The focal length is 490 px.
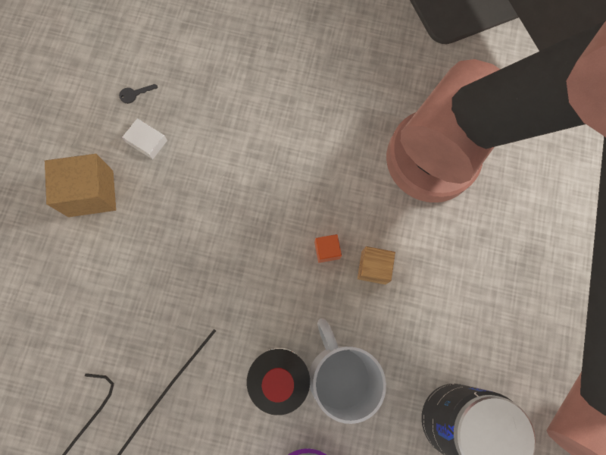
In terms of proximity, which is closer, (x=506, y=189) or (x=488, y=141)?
(x=488, y=141)

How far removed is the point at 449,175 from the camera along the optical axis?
568mm

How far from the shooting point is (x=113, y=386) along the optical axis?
1.936 feet

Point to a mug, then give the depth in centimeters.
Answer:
[346,380], 60.1 centimeters

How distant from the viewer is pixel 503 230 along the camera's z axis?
0.658m

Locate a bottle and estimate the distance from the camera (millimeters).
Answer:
(278, 381), 454 millimeters

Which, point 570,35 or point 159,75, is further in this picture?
point 159,75

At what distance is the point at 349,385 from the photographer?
0.599 m

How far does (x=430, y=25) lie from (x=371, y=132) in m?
0.190

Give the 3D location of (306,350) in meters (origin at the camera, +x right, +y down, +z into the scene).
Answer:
(0.004, 0.154, 0.611)

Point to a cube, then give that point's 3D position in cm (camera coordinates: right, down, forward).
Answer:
[327,248], at (3.1, 2.6, 61.3)

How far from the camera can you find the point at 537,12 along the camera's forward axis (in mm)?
614

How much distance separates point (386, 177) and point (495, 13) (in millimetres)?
309

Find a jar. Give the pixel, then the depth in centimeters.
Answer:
(476, 422), 48.0 centimeters

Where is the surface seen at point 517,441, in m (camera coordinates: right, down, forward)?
(0.211, 0.210, 0.478)

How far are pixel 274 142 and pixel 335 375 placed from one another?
32.0cm

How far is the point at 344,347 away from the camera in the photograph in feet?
1.705

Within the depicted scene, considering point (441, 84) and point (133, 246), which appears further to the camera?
point (133, 246)

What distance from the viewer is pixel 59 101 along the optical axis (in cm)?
67.6

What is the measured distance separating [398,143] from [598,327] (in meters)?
0.321

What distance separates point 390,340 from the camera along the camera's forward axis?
0.618m
